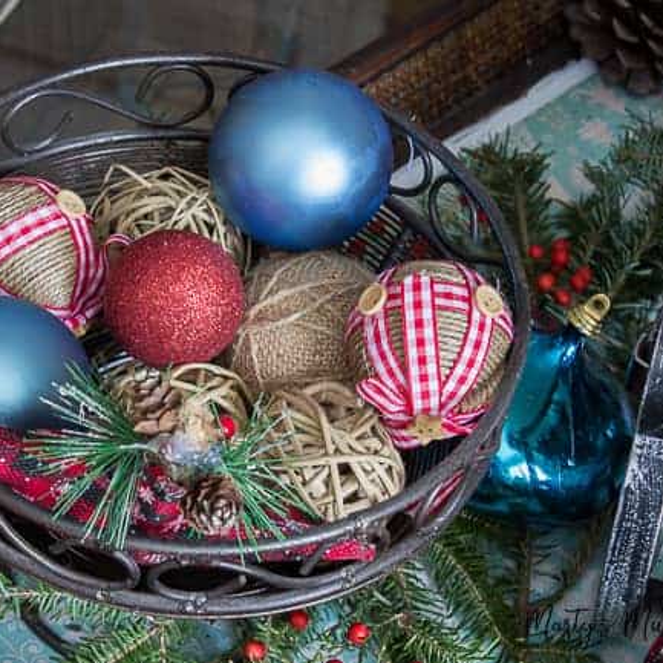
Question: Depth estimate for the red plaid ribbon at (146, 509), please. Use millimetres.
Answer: 707 mm

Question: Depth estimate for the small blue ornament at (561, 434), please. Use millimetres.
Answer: 816 mm

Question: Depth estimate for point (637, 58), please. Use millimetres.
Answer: 1052 mm

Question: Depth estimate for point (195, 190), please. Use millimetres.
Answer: 823 mm

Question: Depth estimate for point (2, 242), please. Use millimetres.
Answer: 782 mm

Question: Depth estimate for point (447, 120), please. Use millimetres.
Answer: 1032 mm

